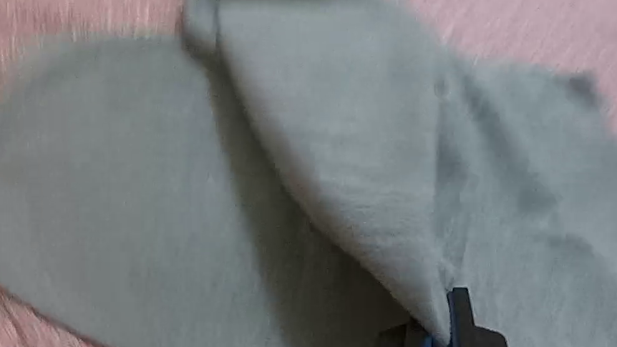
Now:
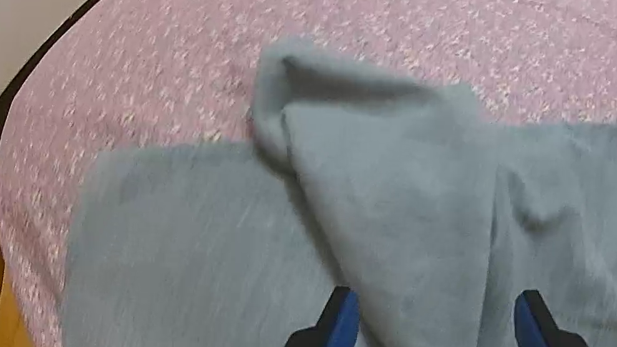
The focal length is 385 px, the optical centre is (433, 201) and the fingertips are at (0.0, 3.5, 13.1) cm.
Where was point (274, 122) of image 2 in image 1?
[205, 14]
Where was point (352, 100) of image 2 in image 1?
out of view
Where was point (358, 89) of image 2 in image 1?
out of view
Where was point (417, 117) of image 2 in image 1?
[360, 25]
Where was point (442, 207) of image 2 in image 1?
[381, 105]
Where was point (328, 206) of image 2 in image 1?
[256, 97]
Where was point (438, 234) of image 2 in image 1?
[376, 130]
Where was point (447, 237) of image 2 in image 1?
[386, 133]
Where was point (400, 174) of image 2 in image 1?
[337, 71]
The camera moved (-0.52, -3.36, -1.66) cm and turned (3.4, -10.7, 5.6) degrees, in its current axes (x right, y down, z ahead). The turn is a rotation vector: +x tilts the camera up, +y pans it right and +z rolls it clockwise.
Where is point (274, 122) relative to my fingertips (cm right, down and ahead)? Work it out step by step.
Same point in image 1: (205, 14)
Lens distortion: too large to triangulate
Depth by eye ~ 22.1 cm
Right of the camera ~ -9.9 cm
Down from the camera ~ -4.9 cm
From the fingertips = (right, down, depth) - fingertips = (-9.9, -4.9, 22.1) - (0.0, 3.5, 13.1) = (-9.9, -8.4, 9.0) cm
Between the fingers? no
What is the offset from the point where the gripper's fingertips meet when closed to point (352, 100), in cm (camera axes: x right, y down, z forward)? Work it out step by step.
Same point in image 1: out of view, so can't triangulate
Depth by eye ~ 23.3 cm
Right of the camera ~ -5.1 cm
Down from the camera ~ -6.3 cm
From the fingertips = (right, down, depth) - fingertips = (-5.1, -6.3, 23.3) - (0.0, 3.5, 13.1) = (-5.1, -9.8, 10.2) cm
Between the fingers? no
